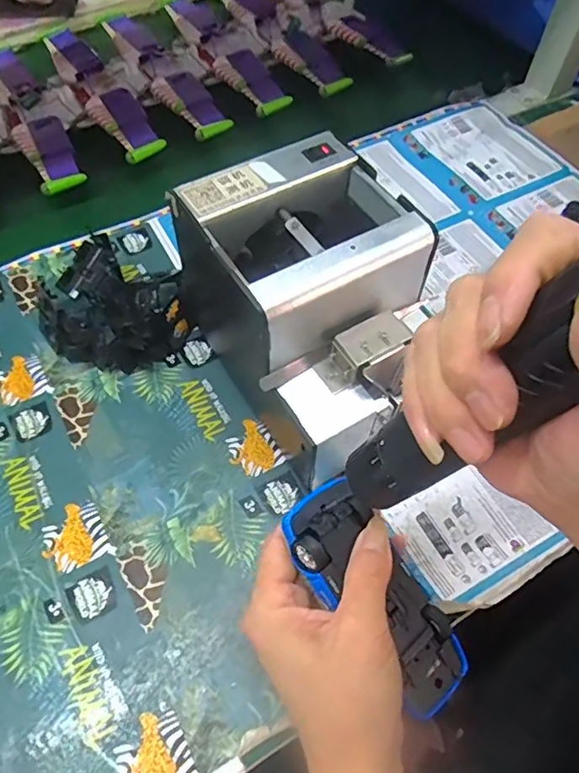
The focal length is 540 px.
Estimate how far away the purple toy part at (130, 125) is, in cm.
57.4
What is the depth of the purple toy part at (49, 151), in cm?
55.3
